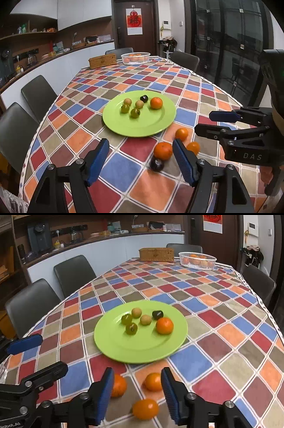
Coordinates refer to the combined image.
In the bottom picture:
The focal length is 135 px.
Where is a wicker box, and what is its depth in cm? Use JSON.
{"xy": [156, 254], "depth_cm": 83.8}
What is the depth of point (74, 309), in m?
0.461
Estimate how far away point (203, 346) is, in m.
0.268
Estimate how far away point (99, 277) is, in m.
0.721
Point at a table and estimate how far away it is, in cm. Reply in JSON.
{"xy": [233, 336], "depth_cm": 27.5}
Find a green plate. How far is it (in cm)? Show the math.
Location: (113, 341)
Edges: (94, 337), (187, 326)
Apparent size = √((187 − 94)² + (337 − 326)²) = 94 px
Real size ≈ 21.4 cm
Depth = focal length × real size ÷ apparent size = 135 × 21.4 ÷ 94 = 30.7 cm
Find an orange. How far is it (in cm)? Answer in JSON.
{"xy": [164, 326], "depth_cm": 28.4}
